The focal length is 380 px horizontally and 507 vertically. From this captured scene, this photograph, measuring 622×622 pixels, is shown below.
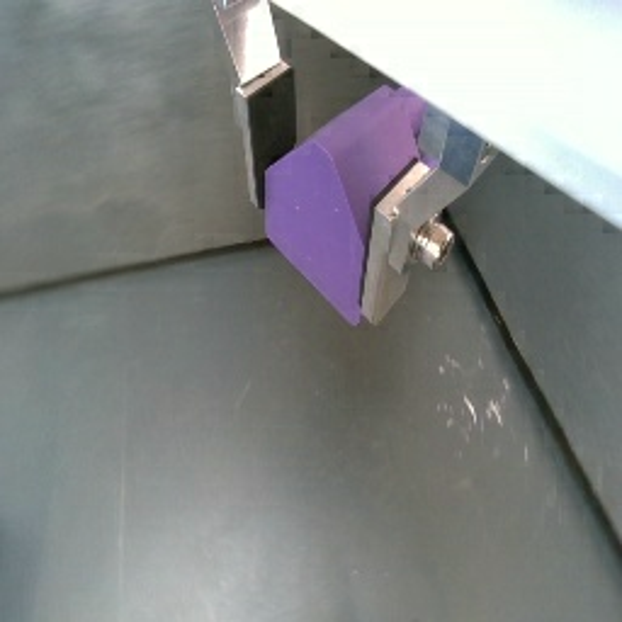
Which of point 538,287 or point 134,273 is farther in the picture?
point 134,273

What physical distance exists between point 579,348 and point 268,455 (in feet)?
0.617

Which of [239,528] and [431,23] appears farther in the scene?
[239,528]

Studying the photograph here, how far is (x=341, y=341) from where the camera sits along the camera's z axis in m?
0.257

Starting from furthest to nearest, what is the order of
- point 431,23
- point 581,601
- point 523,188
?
1. point 523,188
2. point 581,601
3. point 431,23

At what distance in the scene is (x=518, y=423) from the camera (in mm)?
231

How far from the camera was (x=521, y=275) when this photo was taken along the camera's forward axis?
0.828ft

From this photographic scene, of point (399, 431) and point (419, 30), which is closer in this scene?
point (419, 30)

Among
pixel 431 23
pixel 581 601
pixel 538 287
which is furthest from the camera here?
pixel 538 287

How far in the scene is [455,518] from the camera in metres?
0.205

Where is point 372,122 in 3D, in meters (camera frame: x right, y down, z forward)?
(0.023, -0.047, 0.126)

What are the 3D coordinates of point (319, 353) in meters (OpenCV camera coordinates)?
(0.010, 0.021, 0.253)

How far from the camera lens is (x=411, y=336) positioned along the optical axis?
26.0 centimetres

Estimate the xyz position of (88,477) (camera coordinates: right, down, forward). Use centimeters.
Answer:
(-12.2, 7.1, 21.3)

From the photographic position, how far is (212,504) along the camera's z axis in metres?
0.207

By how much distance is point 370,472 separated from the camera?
216 mm

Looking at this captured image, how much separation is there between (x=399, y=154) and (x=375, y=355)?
13.7 cm

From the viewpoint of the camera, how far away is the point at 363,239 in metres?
0.122

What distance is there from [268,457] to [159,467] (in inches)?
2.47

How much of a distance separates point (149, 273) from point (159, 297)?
0.021m

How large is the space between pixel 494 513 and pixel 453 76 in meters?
0.194

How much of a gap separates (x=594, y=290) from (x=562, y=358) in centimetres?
3.5

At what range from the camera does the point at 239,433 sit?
226 millimetres
